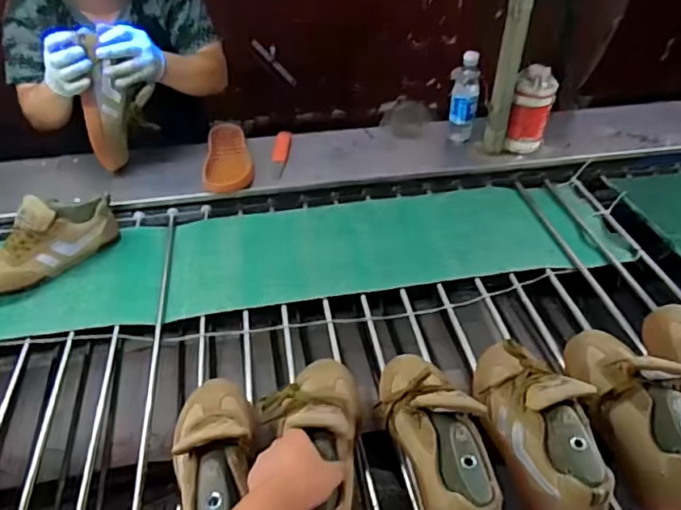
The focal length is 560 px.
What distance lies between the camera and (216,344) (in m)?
1.325

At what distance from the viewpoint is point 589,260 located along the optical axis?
1067 mm

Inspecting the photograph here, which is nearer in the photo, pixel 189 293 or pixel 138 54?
pixel 189 293

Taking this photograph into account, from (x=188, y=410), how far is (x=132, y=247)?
467 mm

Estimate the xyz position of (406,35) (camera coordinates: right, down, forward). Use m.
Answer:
(0.294, -0.973, 2.488)

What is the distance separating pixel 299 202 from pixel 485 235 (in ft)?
1.316

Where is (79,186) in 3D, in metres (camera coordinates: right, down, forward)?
(-0.629, -0.165, 1.352)

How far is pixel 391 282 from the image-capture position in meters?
1.011

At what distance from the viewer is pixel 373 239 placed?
3.625 ft

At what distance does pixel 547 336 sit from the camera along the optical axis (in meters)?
0.941

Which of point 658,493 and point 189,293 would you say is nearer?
point 658,493

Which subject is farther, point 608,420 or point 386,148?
point 386,148

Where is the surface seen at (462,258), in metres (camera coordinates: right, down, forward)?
(0.229, 0.007, 1.054)

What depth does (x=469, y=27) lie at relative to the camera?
246.5cm

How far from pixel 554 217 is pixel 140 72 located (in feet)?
2.971

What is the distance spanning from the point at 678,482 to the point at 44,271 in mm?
1017

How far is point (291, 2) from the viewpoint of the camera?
232.7 cm

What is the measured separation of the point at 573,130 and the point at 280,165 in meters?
0.716

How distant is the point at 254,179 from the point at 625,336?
2.560 ft

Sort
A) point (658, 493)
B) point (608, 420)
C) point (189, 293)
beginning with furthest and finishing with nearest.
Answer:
1. point (189, 293)
2. point (608, 420)
3. point (658, 493)

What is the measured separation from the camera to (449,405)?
2.207 feet

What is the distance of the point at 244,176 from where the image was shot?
120.6cm

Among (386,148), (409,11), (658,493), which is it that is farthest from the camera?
(409,11)
